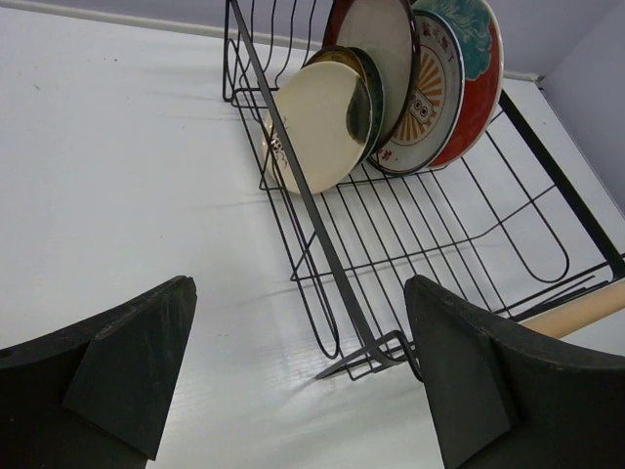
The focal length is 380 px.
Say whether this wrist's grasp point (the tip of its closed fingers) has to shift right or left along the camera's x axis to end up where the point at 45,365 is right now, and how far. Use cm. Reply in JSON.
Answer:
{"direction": "left", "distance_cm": 4.2}

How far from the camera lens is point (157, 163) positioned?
0.442 m

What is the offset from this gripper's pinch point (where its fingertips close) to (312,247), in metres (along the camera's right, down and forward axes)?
(0.002, -0.007, 0.303)

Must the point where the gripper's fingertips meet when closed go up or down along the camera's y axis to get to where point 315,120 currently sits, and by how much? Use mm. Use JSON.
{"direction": "up", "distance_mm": 152}

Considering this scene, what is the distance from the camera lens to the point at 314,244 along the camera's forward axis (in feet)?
1.494

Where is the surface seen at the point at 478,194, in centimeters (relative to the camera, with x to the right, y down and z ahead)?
(25.2, -7.0, 59.1)

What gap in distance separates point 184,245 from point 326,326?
6.88 inches

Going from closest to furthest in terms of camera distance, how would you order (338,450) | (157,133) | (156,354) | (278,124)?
(156,354) → (278,124) → (338,450) → (157,133)

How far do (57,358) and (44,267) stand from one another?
1.136ft

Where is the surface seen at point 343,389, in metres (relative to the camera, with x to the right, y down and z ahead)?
(0.028, 0.152, 0.387)

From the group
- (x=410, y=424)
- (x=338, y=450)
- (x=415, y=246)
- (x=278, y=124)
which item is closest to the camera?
(x=278, y=124)

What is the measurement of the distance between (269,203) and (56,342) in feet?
1.271

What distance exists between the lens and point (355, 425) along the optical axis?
374 millimetres

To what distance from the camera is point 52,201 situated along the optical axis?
0.382 meters

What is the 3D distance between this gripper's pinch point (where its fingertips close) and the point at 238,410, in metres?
0.249

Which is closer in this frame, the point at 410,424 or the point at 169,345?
the point at 169,345

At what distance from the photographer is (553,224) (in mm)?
617

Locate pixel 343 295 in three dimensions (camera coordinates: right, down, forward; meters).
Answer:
(0.020, 0.039, 0.271)

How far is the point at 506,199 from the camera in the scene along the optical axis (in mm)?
609

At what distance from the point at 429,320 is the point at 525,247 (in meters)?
0.528

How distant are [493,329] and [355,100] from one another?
36.1 cm

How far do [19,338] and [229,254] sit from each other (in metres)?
0.197

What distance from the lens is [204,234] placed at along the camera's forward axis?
1.371 ft

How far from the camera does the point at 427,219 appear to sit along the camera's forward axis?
53.3 cm

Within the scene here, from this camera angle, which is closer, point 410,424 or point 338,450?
point 338,450

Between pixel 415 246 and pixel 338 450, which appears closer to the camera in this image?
pixel 338 450

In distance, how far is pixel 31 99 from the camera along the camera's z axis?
0.431m
